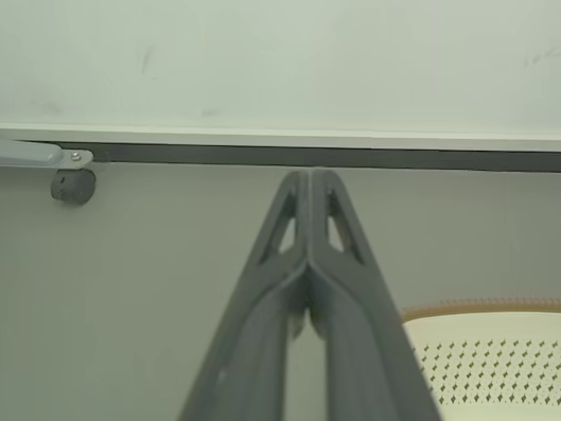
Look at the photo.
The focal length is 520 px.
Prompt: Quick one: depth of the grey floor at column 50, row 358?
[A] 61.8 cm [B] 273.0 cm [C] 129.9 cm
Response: A

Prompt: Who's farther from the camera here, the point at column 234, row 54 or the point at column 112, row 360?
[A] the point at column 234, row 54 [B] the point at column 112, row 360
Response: A

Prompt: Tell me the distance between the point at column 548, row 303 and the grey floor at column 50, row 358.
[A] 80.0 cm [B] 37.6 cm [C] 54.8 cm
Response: C

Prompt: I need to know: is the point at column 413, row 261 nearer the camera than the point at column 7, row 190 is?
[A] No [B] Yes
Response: B

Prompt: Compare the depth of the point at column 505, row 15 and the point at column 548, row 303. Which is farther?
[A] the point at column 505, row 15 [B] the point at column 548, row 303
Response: A

